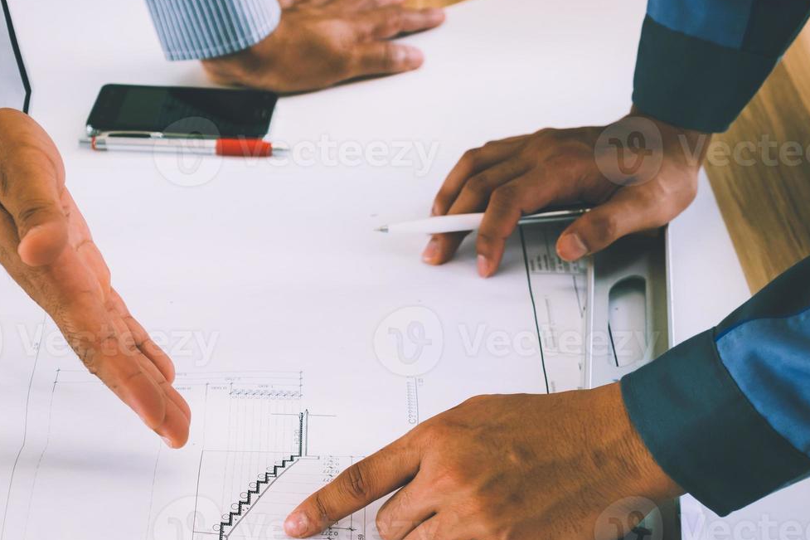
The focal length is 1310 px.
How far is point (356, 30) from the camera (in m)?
0.912
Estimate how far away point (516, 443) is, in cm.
65.6
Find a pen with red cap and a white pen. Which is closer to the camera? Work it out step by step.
Pen with red cap: at (183, 144), depth ≈ 85.3 cm
White pen: at (472, 222), depth ≈ 77.6 cm
Depths: 77.6 < 85.3
Closer: white pen
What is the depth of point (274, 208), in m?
0.815
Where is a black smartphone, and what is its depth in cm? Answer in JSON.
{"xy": [182, 111], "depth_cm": 88.2}
